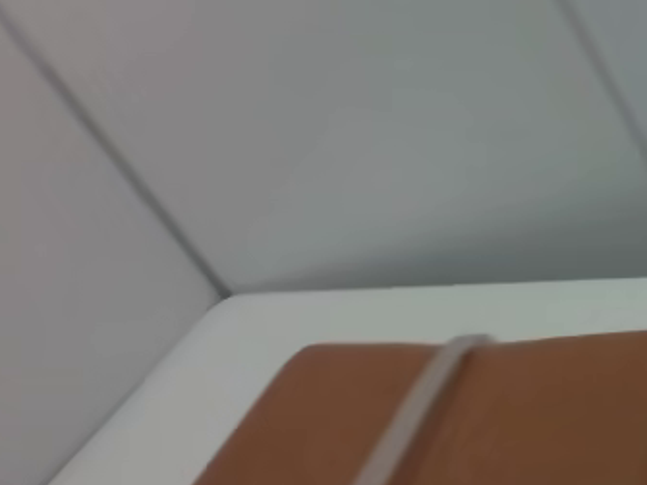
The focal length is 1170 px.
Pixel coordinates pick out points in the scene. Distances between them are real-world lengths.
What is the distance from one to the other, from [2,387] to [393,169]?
33.8cm

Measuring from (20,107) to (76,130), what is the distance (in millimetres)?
48

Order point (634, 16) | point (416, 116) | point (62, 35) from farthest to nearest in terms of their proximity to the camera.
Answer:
point (62, 35)
point (416, 116)
point (634, 16)

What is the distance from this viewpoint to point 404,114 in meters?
0.727

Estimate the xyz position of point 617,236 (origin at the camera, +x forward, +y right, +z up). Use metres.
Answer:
(0.698, 0.178, 0.003)

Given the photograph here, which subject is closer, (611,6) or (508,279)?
(611,6)

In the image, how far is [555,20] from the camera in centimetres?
61.8

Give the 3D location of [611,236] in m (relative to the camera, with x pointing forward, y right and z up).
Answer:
(0.701, 0.175, 0.003)

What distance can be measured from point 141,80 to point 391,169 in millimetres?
212

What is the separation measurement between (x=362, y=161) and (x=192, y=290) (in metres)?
0.272

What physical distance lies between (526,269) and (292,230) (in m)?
0.205

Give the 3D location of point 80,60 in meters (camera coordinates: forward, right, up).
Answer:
(0.891, -0.181, 0.136)

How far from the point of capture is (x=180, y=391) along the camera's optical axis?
3.018 feet

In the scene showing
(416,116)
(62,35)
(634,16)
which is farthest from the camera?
(62,35)

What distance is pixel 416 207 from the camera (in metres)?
0.785

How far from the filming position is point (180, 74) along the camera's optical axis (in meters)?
0.833

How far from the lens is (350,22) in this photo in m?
0.697

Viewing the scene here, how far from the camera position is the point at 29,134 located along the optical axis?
2.972ft

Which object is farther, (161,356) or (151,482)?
(161,356)

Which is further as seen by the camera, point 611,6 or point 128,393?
point 128,393

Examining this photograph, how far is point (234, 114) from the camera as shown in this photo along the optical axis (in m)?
0.828

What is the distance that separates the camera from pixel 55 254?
0.915 metres

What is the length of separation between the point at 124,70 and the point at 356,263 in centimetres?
22.2
